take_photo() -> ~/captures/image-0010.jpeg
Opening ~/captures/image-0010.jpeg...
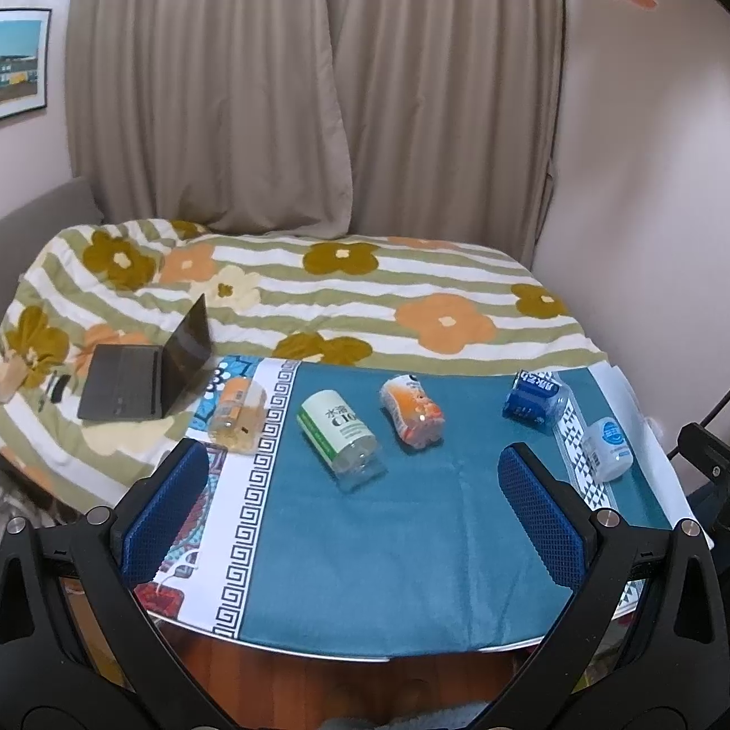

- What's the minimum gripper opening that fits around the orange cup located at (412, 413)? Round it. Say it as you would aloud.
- Two inches
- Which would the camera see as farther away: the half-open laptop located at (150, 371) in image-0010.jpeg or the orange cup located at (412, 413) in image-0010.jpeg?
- The half-open laptop
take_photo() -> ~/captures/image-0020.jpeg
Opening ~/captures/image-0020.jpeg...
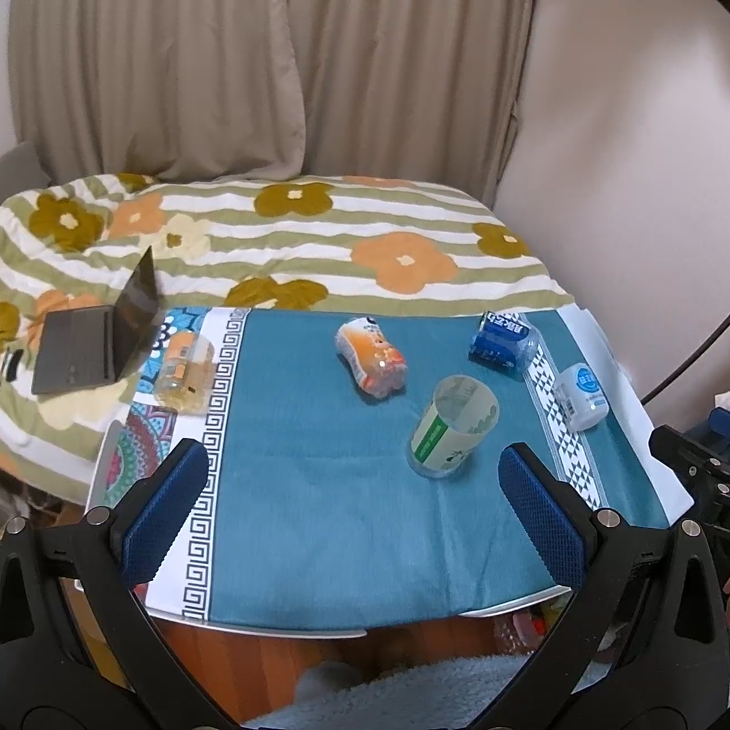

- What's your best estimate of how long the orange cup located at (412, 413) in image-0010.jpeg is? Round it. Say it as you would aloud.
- Four inches
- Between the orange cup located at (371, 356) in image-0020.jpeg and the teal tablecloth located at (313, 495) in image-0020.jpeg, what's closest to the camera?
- The teal tablecloth
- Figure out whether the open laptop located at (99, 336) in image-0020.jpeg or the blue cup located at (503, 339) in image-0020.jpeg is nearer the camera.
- The blue cup
